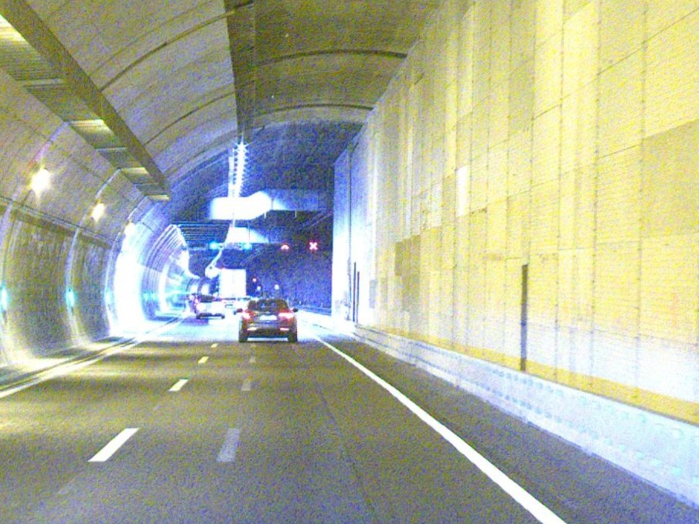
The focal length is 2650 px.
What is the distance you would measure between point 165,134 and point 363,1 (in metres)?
11.3

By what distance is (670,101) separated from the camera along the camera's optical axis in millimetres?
27323

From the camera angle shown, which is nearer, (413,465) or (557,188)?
(413,465)

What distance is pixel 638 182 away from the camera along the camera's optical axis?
29.8m

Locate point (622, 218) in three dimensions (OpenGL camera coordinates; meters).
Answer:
(3.22, 0.51, -31.31)

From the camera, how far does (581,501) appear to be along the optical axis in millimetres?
18778

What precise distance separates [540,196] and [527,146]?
3112mm

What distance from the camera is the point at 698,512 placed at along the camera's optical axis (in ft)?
58.5

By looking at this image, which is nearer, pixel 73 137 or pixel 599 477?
pixel 599 477

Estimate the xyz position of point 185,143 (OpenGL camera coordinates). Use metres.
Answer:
(-4.93, 3.55, -79.99)

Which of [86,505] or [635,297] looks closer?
[86,505]

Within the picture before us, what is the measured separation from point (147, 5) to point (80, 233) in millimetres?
23238

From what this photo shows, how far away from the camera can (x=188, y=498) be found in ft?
62.5

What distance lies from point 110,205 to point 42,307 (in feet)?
54.2

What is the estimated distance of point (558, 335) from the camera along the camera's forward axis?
38558 millimetres

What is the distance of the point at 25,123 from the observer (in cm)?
4588

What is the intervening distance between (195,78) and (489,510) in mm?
44905

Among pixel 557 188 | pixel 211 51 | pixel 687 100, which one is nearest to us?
pixel 687 100

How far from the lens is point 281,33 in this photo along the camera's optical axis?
65.7 m

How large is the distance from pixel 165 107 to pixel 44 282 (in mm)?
7030

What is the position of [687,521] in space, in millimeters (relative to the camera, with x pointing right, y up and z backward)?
(2191, -1669, -17126)

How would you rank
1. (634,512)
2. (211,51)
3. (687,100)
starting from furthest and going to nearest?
(211,51) > (687,100) > (634,512)

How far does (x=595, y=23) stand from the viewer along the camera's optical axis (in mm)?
34660
